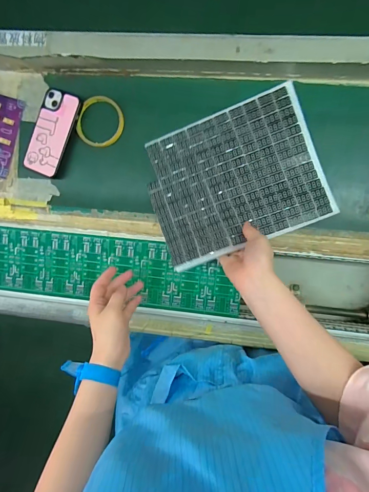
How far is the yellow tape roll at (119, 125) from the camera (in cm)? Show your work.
Edge pixels: (99, 95), (99, 148)
Physical size across the view: about 9.1 cm
Size in the image = 148 - 95 = 53 px
Focal length: about 310 px
Distance from the camera = focal length * physical size / size in the image = 310 * 9.1 / 53 = 53.2 cm
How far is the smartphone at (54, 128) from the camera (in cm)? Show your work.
Edge pixels: (65, 93), (37, 173)
Physical size across the view: about 14.7 cm
Size in the image = sqrt((65 - 37)^2 + (173 - 93)^2) = 85 px
Distance from the camera = focal length * physical size / size in the image = 310 * 14.7 / 85 = 53.6 cm
